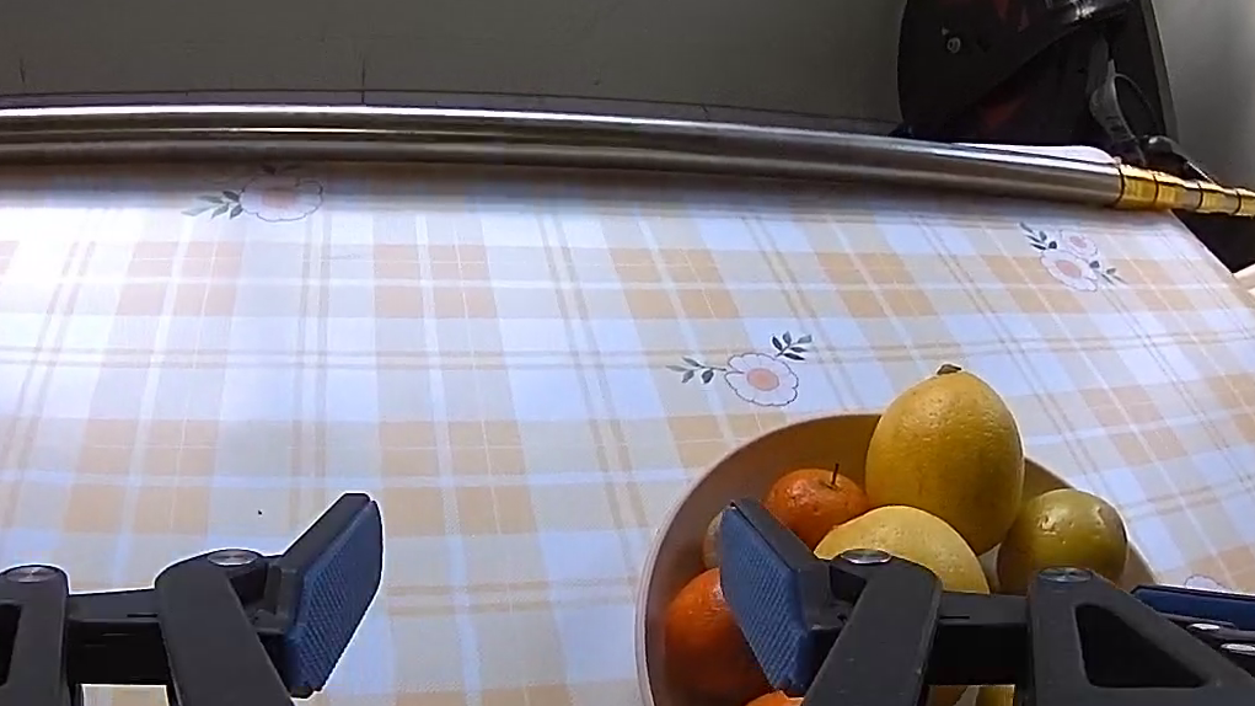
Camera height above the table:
0.240 m
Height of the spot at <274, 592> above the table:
0.149 m
